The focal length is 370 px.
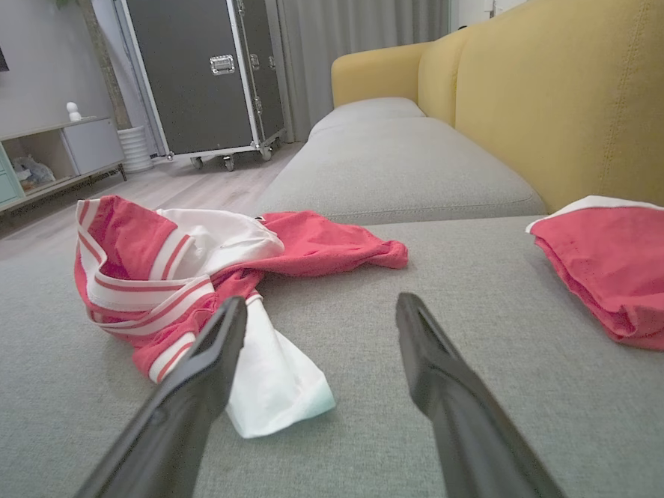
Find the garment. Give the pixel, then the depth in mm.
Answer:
(174, 270), 275 mm

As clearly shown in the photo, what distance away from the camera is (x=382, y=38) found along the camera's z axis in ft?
11.27

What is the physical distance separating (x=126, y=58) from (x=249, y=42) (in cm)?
171.6

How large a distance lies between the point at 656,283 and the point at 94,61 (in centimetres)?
408.0

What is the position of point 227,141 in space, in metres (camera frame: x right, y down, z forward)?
(-0.767, -0.790, 2.743)

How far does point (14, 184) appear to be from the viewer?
6.656ft

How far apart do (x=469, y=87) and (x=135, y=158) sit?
2918 mm

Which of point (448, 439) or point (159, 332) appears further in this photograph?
point (159, 332)

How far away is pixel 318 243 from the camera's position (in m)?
0.37

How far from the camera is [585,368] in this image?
0.23 metres

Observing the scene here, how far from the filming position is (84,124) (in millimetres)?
2585

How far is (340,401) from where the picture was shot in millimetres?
218

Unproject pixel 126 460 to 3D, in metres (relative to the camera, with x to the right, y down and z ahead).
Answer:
(-0.034, 0.035, 0.057)

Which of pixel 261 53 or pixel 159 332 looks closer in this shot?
pixel 159 332

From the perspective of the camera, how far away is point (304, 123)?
376.9cm

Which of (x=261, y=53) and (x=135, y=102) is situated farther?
(x=135, y=102)

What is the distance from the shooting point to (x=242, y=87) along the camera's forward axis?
2.58 metres

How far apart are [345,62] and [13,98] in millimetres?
2304
